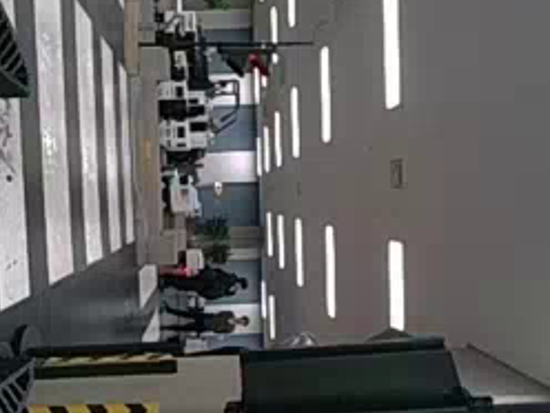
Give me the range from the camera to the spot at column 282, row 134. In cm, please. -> around 1033.0 centimetres
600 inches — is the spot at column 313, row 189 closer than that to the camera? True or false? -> true
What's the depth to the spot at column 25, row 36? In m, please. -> around 2.748 metres
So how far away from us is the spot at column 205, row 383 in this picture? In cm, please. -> around 260.2 centimetres
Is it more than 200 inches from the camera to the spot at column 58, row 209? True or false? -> false
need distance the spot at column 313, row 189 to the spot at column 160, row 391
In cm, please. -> around 554.5 centimetres
